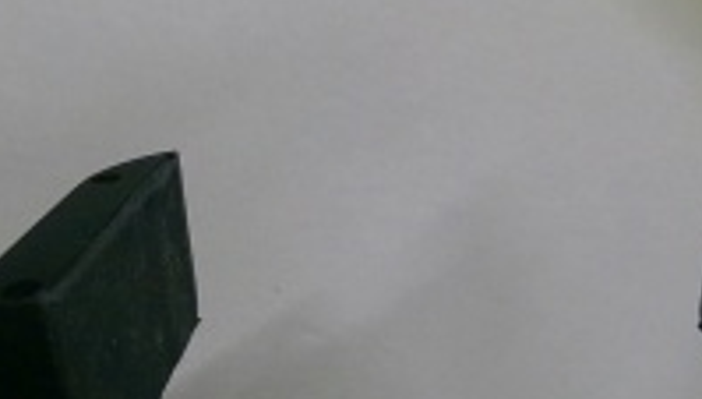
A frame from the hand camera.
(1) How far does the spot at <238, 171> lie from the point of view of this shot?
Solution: Approximately 0.153 m.
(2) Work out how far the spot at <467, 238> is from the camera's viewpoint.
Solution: Roughly 0.155 m from the viewpoint.
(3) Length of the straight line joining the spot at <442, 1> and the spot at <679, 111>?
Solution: Straight line: 0.067 m.
